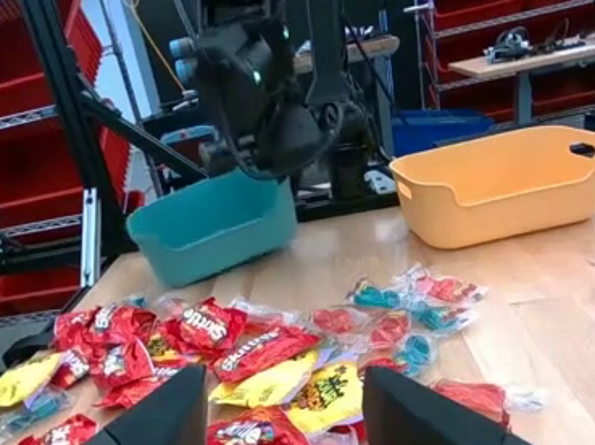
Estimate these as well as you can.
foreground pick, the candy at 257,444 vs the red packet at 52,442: the candy
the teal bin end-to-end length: 187 millimeters
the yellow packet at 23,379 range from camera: 459 millimeters
